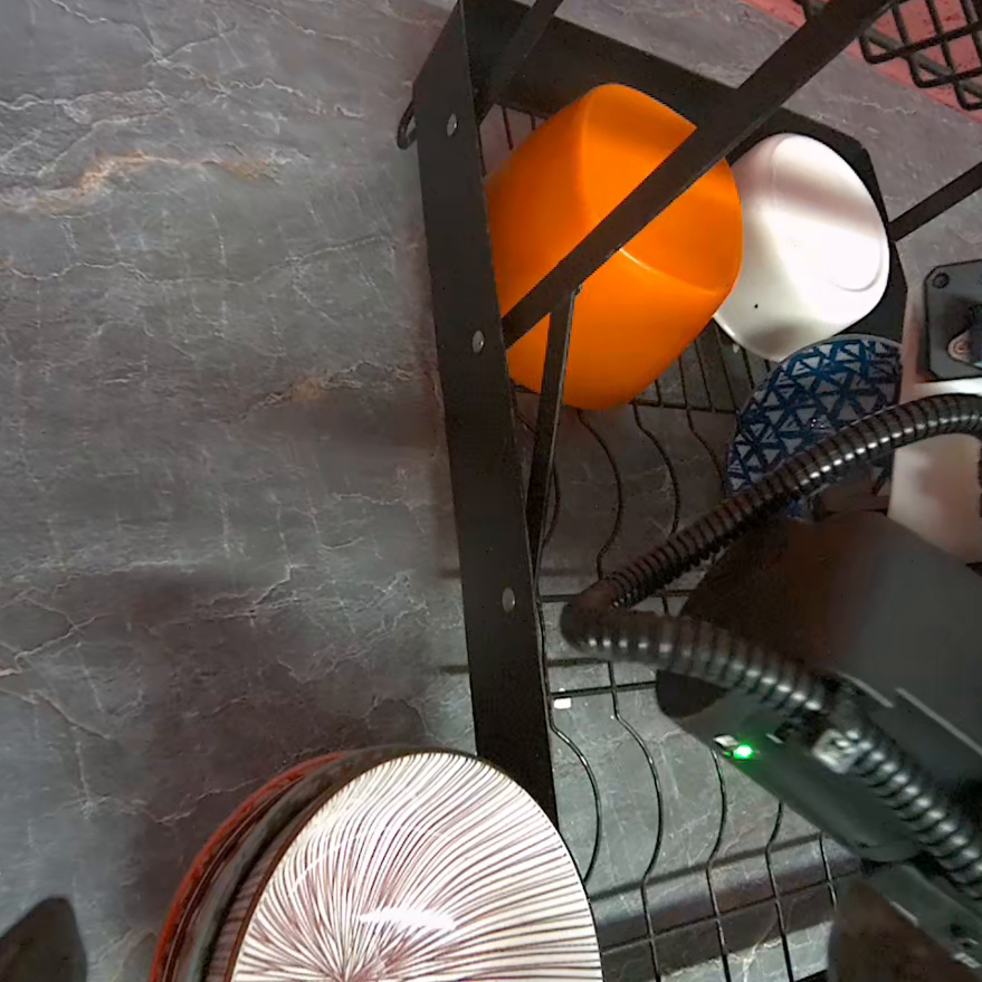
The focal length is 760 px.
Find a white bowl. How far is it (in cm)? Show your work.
Pixel: (811, 282)
Opposite edges: (796, 350), (818, 141)
Size in pixels = sqrt((818 - 796)**2 + (350 - 141)**2) = 210 px
Real size ~ 10.8 cm
Distance = focal length * real size / size in pixels = 760 * 10.8 / 210 = 39.1 cm
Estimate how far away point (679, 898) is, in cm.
33.5
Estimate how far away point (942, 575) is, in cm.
16.1
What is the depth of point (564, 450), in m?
0.369
